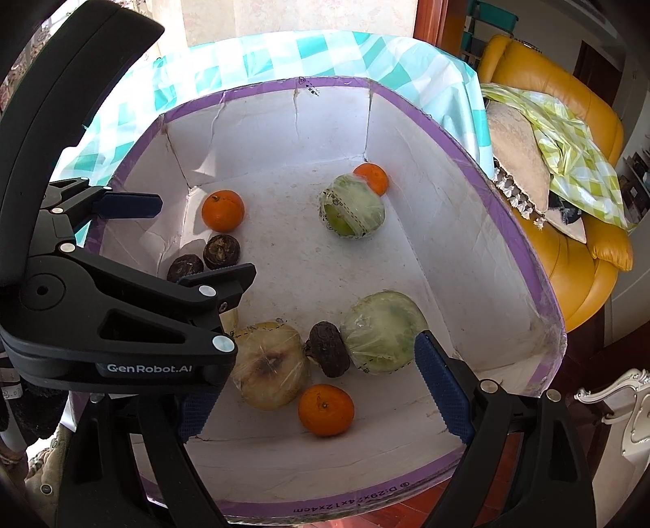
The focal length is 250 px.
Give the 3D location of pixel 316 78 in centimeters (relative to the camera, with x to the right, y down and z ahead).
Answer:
(-1.1, -20.8, 21.4)

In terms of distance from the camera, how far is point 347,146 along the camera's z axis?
0.956ft

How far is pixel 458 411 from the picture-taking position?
0.211 ft

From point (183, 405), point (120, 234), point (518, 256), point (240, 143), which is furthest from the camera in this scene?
point (240, 143)

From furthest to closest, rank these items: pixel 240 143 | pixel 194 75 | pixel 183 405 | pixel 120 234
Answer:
pixel 194 75, pixel 240 143, pixel 120 234, pixel 183 405

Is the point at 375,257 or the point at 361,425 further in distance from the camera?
the point at 375,257

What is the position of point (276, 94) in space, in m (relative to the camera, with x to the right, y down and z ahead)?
(-0.056, -0.192, 0.222)

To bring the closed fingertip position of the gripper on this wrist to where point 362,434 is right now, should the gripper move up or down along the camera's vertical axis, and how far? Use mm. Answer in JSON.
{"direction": "down", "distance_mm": 68}

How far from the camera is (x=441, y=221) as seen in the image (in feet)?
0.608

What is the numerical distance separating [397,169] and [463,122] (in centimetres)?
8.7

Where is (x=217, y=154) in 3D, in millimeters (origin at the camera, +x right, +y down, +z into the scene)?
(-131, -137, 257)

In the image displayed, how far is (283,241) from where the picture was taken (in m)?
0.241

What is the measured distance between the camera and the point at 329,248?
0.780 ft

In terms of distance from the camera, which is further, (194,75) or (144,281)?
(194,75)

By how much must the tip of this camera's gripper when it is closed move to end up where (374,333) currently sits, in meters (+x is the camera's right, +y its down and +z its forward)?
(0.031, 0.007, 0.036)

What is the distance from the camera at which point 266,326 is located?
16.4 cm

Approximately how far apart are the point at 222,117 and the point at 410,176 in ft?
0.692

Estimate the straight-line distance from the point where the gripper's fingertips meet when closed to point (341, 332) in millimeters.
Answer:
40

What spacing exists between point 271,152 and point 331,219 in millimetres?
136

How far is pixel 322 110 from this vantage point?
24.7cm

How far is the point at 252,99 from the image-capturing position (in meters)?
0.218

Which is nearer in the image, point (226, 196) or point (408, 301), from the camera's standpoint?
point (408, 301)

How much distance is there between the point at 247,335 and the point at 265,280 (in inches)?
2.89

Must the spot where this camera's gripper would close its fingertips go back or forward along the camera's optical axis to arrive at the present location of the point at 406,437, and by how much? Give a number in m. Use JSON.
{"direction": "back", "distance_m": 0.022}

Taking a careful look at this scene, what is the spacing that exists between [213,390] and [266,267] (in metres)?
0.163

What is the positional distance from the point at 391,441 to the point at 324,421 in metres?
0.045

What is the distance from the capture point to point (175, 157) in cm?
23.2
